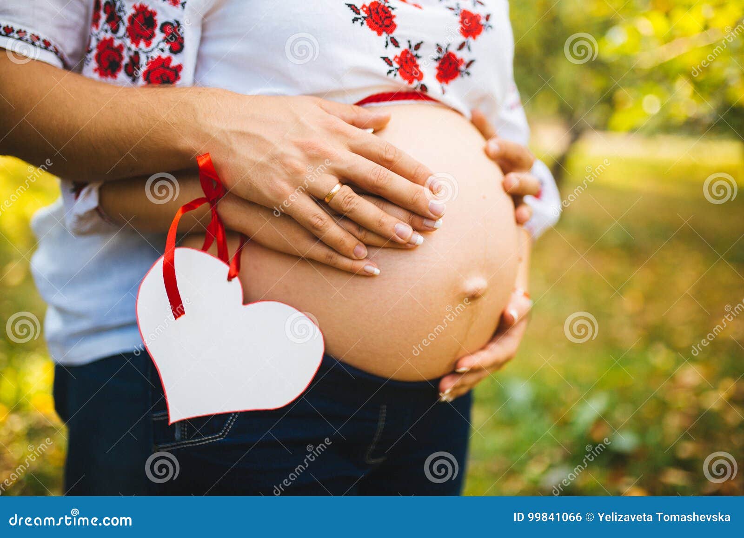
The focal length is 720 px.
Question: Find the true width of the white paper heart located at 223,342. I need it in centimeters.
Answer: 14.7 cm

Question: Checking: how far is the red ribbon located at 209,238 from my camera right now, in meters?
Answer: 0.566 m

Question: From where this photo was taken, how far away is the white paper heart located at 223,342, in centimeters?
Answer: 55.2 cm

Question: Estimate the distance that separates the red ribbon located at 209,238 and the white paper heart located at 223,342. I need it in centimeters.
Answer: 8.3 cm

